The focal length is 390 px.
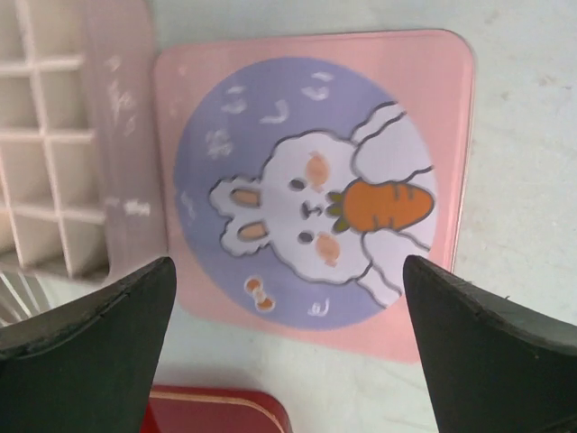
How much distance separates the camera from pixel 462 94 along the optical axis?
0.19 m

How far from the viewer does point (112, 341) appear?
9.7 centimetres

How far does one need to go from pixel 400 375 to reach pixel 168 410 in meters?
0.20

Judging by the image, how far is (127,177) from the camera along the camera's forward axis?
0.23 meters

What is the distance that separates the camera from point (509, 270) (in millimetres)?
203

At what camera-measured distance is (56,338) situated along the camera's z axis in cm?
7.5

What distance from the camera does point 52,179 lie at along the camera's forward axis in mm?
232

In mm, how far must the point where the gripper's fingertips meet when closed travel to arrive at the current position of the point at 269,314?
118

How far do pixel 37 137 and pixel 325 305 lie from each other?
201 mm

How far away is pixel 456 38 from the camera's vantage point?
0.18m

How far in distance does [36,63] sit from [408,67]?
201 mm

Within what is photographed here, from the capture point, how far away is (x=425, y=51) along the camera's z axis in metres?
0.19

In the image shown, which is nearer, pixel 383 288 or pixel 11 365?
pixel 11 365

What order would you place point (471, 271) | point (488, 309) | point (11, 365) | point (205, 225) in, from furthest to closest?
point (205, 225)
point (471, 271)
point (488, 309)
point (11, 365)

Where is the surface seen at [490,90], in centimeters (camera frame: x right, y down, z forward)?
(9.8, -6.1, 18.5)

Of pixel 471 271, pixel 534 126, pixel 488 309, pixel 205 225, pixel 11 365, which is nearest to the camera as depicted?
pixel 11 365

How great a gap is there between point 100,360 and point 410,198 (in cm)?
16.2

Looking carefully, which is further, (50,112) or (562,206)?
(50,112)

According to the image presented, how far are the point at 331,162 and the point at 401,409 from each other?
16.8 cm

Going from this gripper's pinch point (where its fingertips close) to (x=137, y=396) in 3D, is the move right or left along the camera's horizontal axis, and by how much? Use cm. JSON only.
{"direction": "left", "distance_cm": 4.4}

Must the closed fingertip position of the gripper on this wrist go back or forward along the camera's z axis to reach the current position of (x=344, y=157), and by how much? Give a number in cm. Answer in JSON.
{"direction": "forward", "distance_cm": 6.2}

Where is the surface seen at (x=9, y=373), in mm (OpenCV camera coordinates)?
(-45, 25, 62)

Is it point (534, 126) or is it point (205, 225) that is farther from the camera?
point (205, 225)

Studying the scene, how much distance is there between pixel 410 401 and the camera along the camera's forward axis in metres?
0.25

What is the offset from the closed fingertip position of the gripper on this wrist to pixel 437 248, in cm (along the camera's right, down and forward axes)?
(7.9, -0.1, 5.5)

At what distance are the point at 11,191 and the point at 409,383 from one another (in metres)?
0.28

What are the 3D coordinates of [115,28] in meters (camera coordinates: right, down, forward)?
(-0.094, -0.102, 0.210)
